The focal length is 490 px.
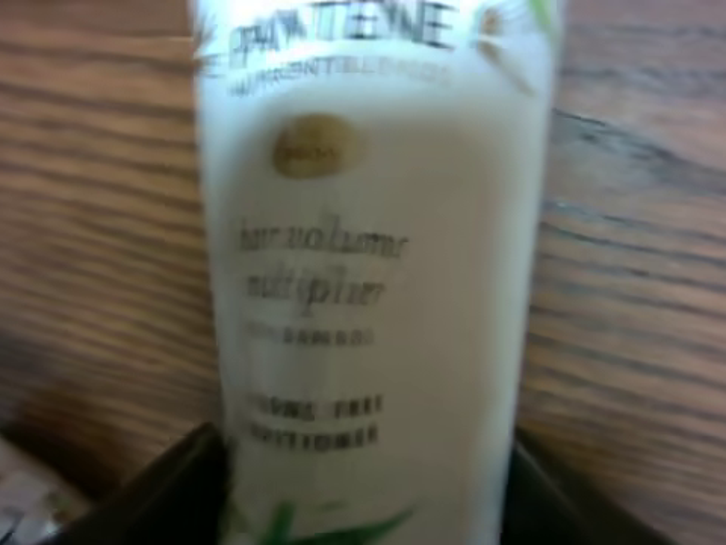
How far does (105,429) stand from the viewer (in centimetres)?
11.7

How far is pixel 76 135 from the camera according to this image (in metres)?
0.109

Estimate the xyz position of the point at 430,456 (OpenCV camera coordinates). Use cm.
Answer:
(1.1, 2.9, 7.8)

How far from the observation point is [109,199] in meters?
0.109

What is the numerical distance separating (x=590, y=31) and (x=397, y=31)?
0.136ft

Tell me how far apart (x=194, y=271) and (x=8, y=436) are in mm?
70

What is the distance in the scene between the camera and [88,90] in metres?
0.107

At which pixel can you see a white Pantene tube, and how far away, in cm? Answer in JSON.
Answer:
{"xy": [371, 273], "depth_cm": 7.1}

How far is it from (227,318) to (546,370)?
6.1 centimetres

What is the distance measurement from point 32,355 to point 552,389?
0.120 metres

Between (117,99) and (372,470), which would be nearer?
(372,470)

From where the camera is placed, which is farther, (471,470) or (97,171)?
(97,171)

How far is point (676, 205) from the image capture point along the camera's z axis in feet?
0.286

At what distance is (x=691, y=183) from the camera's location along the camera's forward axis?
0.283 ft

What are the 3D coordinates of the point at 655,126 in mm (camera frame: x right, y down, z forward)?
(52, -26, 86)

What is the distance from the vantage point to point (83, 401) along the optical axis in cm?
11.7

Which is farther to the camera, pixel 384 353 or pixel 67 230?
pixel 67 230

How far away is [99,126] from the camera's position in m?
0.108
